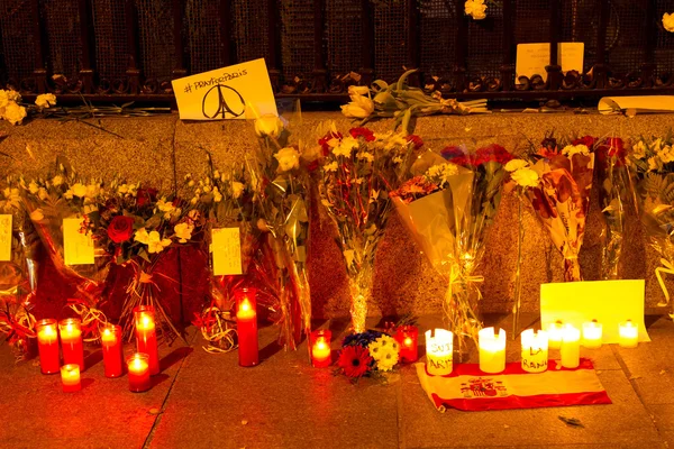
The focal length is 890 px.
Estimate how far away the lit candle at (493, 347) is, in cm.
368.6
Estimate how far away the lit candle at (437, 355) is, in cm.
366.8
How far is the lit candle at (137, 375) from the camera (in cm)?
368.4
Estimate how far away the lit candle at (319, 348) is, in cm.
387.9
